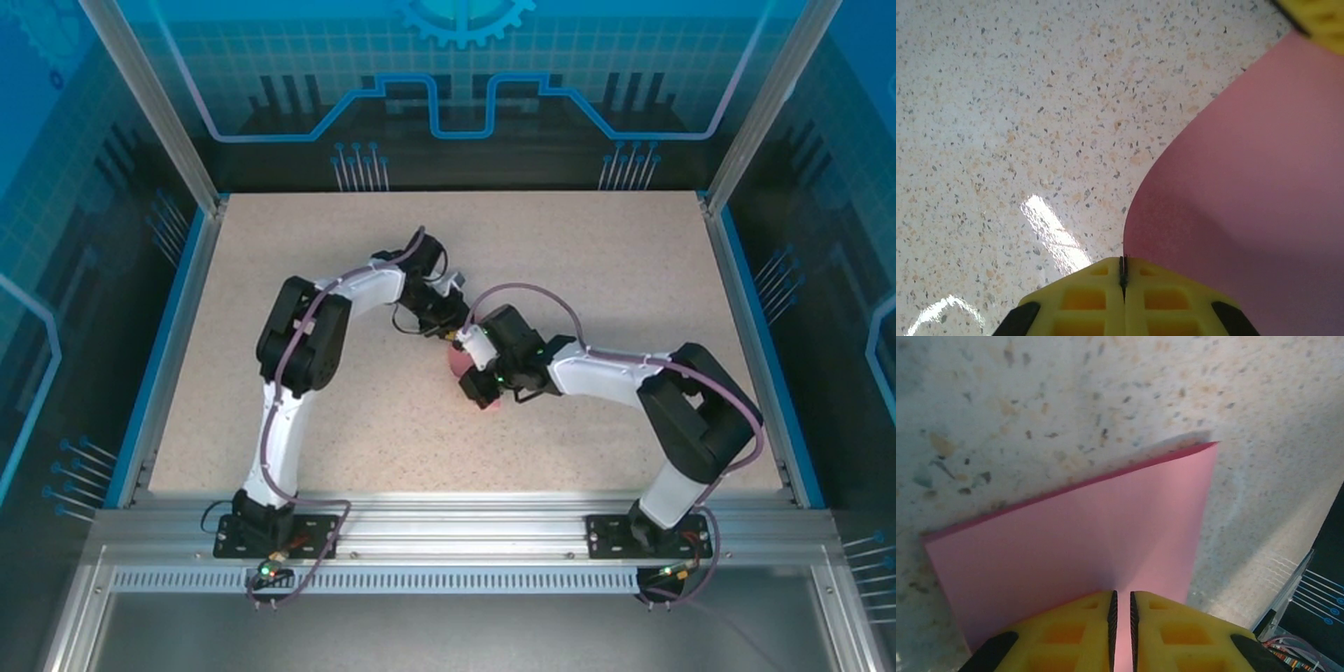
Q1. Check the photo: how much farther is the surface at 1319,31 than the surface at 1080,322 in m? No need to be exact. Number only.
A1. 0.04

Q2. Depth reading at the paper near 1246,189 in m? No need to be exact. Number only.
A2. 0.10

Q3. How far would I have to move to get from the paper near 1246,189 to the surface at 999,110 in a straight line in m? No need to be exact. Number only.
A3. 0.14

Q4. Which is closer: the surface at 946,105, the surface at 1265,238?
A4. surface at 1265,238

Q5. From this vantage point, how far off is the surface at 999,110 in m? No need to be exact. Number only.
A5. 0.16

